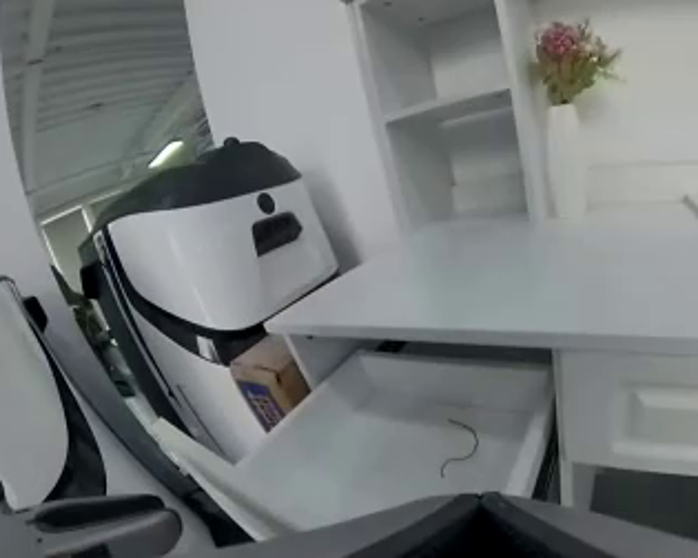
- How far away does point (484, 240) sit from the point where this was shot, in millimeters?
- 530 millimeters
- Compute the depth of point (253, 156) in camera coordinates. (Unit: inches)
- 34.6 inches
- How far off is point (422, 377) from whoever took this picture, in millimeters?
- 484 millimeters
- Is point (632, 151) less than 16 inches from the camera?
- No
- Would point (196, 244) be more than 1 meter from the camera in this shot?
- No
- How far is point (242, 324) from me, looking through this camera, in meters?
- 0.795 meters
